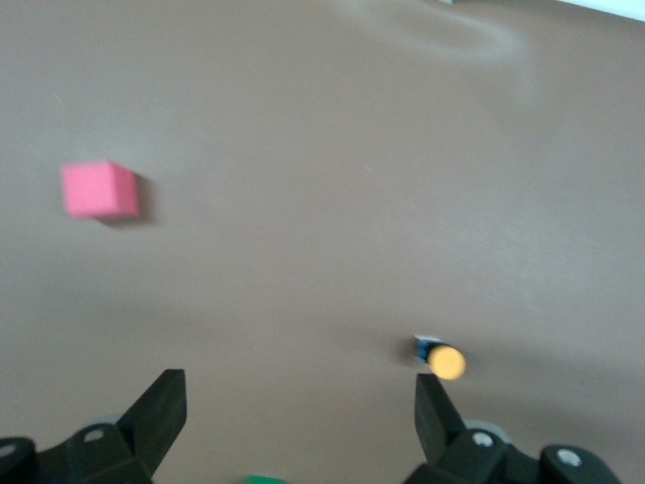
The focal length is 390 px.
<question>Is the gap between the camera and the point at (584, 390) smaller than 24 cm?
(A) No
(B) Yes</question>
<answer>(A)</answer>
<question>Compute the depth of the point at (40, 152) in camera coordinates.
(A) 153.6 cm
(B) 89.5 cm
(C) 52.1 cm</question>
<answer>(C)</answer>
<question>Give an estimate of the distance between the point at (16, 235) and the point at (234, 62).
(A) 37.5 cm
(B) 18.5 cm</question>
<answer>(A)</answer>
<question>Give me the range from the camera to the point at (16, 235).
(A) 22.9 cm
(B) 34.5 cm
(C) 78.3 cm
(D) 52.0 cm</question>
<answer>(D)</answer>
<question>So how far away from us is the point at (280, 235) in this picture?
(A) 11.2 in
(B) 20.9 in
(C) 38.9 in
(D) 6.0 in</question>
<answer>(B)</answer>
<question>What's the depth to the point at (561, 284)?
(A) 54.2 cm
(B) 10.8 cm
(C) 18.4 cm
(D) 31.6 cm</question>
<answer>(A)</answer>
